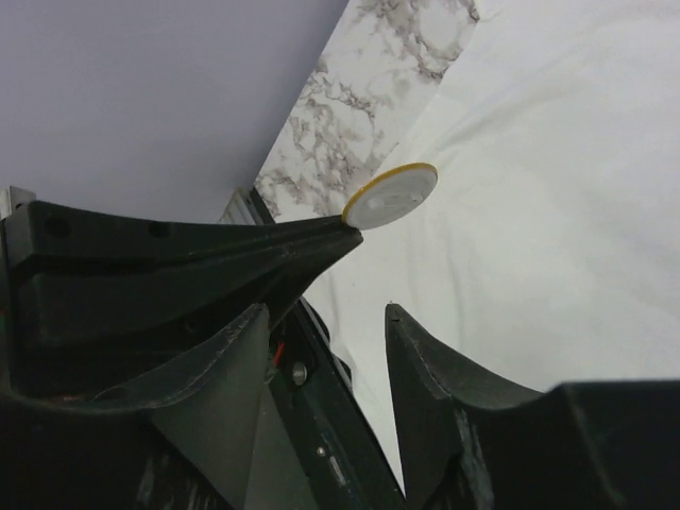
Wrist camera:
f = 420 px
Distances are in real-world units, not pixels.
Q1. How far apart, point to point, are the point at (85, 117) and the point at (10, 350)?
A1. 22.8 inches

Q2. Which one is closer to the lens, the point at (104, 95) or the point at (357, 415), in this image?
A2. The point at (357, 415)

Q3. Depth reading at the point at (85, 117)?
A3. 22.8 inches

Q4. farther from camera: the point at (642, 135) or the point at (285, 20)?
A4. The point at (285, 20)

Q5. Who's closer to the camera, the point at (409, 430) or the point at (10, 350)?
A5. The point at (409, 430)

